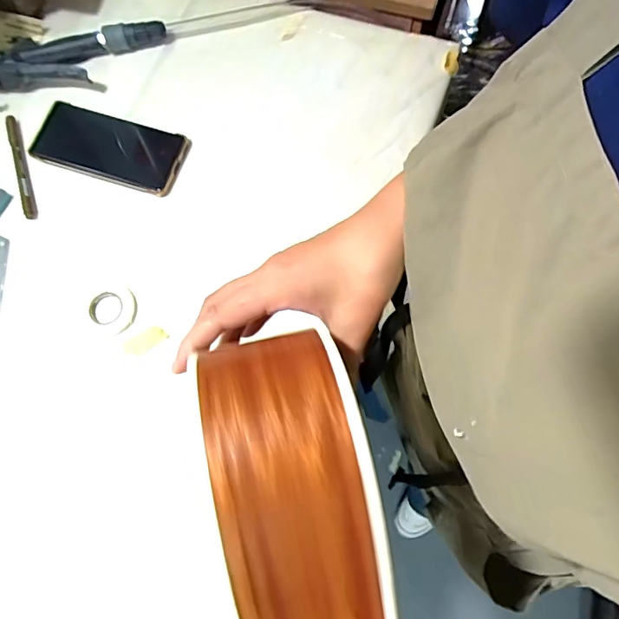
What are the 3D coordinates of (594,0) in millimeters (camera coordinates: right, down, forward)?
(101, -109, 175)

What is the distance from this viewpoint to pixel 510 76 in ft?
0.655

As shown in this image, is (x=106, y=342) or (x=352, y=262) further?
(x=106, y=342)

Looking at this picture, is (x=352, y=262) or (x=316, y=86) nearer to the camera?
(x=352, y=262)

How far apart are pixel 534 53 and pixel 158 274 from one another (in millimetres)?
409

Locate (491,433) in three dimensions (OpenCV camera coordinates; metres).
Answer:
(0.086, 0.058, 0.233)

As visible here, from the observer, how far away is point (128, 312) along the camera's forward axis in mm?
498

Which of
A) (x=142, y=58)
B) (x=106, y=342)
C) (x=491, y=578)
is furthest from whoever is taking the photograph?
(x=142, y=58)

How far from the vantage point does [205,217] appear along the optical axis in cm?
54.1

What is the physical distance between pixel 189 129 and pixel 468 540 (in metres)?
0.504

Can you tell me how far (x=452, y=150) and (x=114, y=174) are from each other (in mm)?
435

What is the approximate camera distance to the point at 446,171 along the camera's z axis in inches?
9.08

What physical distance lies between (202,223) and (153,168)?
0.266 feet

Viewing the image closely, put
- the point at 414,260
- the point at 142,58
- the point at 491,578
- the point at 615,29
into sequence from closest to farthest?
the point at 615,29 < the point at 414,260 < the point at 491,578 < the point at 142,58

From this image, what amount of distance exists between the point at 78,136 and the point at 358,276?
0.438 metres

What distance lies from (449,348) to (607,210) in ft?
0.376

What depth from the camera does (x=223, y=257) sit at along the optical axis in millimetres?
529

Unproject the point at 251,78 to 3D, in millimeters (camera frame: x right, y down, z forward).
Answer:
(-67, -268, 575)

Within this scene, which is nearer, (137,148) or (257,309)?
(257,309)

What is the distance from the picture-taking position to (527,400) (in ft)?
0.673

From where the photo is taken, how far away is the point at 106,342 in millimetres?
492

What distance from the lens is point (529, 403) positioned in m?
0.205

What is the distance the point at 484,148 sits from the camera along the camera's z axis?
0.207 metres
